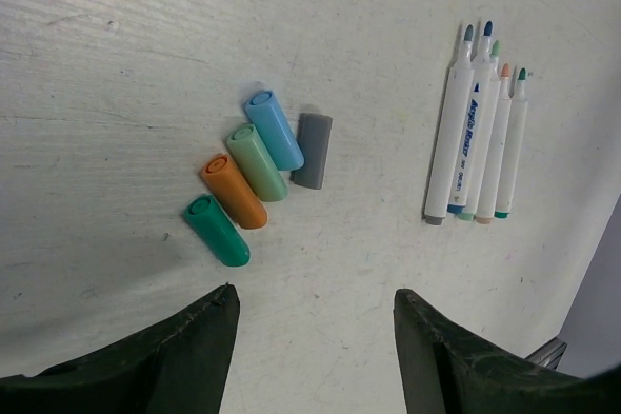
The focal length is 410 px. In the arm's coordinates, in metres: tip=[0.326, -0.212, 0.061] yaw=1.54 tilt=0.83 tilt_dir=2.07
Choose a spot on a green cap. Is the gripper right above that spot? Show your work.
Green cap: at (204, 214)
Going straight down, the gripper lands at: (254, 258)
Error right in the picture ≈ -0.019 m
Error up in the picture ≈ 0.026 m
Picture right, in the arm's axes = (cos(yaw), sin(yaw)) = (cos(1.54), sin(1.54)) = (0.031, 1.000)
Picture up, in the arm's axes = (-sin(yaw), cos(yaw)) = (-1.000, 0.031)
Move = error right · picture right + error up · picture up = -0.019 · (0.031, 1.000) + 0.026 · (-1.000, 0.031) = (-0.027, -0.018) m
Goal = tip + move = (0.326, -0.212) + (-0.027, -0.018) = (0.299, -0.230) m
Distance to move = √((-0.027)² + (-0.018)²) = 0.032 m
Lined up (within 0.02 m)? 0.032 ≥ 0.02, so no
